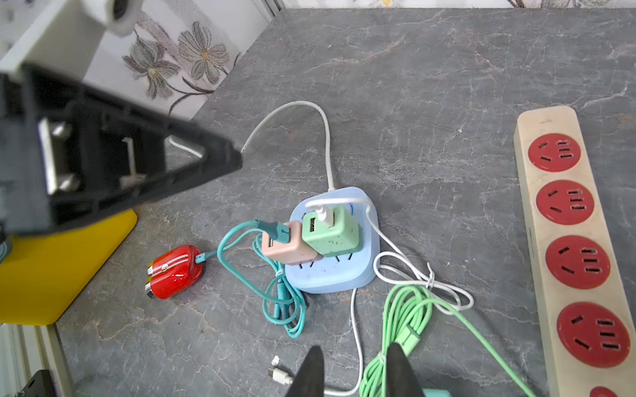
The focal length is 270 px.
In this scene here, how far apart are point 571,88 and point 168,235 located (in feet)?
1.851

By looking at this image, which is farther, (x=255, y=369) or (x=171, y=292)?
(x=171, y=292)

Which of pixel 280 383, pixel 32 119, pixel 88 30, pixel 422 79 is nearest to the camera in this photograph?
pixel 32 119

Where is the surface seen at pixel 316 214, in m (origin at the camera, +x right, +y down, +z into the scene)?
(0.001, 0.012, 0.231)

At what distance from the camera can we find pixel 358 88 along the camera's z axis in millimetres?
418

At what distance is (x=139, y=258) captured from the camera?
0.473 m

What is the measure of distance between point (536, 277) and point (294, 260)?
20.5 cm

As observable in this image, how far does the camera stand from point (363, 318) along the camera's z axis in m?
0.258

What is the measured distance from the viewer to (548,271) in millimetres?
180

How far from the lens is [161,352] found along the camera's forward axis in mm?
359

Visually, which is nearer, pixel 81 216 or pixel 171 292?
pixel 81 216

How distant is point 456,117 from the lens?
310 mm

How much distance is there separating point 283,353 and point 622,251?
0.306m

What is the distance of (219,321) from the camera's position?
338 millimetres

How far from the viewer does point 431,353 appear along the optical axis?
8.53 inches

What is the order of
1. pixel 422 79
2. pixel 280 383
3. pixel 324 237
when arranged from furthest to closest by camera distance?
pixel 422 79
pixel 280 383
pixel 324 237

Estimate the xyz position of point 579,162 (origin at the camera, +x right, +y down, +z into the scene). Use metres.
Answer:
(0.214, -0.028, 0.201)

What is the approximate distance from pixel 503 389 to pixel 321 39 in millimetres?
557

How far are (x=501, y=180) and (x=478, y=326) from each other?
133 mm

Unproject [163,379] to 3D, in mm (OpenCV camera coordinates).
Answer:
(-179, 199, 338)

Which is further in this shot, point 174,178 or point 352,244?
point 352,244

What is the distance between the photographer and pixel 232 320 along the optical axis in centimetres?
32.9

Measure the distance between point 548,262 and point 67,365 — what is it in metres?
0.611
